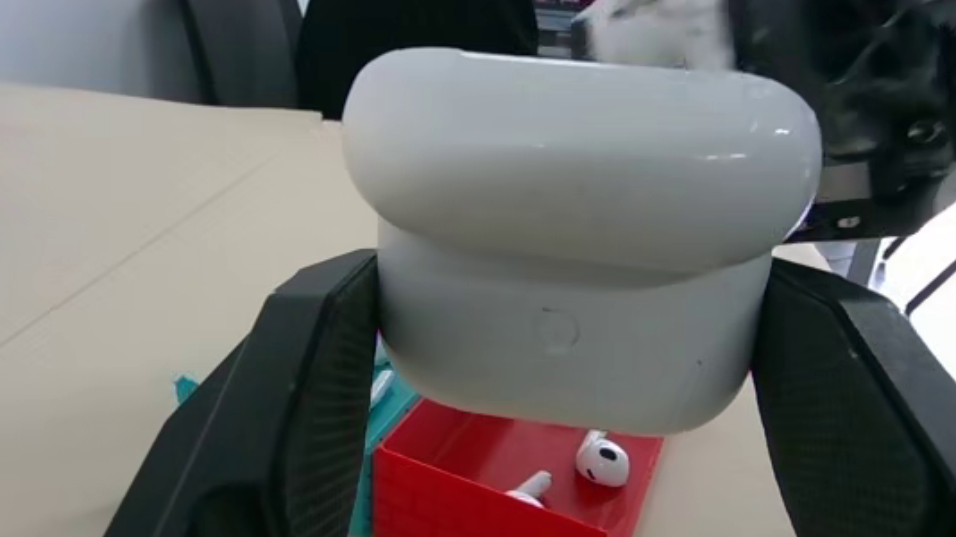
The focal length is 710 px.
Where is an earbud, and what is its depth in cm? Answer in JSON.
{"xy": [604, 460], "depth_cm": 27.3}
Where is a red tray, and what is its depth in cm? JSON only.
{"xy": [468, 536], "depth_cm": 21.9}
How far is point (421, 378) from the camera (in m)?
0.10
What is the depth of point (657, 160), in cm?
7.5
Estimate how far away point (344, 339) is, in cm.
8.2
